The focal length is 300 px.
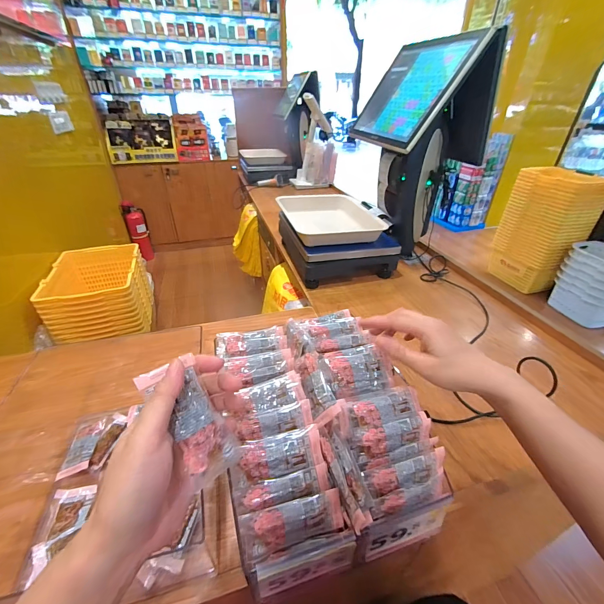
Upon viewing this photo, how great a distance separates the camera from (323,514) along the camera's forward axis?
0.896 ft

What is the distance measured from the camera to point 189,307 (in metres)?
2.066

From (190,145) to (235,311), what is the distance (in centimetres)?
136.0

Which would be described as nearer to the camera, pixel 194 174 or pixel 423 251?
pixel 423 251

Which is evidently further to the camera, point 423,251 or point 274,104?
point 274,104

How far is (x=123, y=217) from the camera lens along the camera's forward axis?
2.309 meters

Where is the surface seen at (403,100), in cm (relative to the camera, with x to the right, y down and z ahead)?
(26.0, -51.4, 77.5)

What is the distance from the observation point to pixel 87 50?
187.2 cm

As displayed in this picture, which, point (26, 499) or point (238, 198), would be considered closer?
point (26, 499)

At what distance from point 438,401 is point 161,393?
1.531ft

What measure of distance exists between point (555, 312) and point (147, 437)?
2.707 metres

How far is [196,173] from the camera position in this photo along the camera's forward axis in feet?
7.920

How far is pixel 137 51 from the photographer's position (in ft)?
6.510

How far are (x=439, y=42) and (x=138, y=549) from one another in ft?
3.452

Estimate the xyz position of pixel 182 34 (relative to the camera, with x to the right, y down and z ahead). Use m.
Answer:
(-0.796, -1.788, 2.025)

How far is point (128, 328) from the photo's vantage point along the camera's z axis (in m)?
1.220

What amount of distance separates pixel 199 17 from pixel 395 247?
89.06 inches

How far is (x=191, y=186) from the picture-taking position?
2425 mm

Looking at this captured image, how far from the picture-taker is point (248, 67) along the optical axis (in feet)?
7.326

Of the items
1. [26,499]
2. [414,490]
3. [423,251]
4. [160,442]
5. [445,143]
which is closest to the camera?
[160,442]

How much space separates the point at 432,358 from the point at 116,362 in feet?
1.954

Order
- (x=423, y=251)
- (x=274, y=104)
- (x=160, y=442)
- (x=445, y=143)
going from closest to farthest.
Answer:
(x=160, y=442)
(x=445, y=143)
(x=423, y=251)
(x=274, y=104)

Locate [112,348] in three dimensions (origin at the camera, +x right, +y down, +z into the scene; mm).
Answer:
(-415, 101, 663)
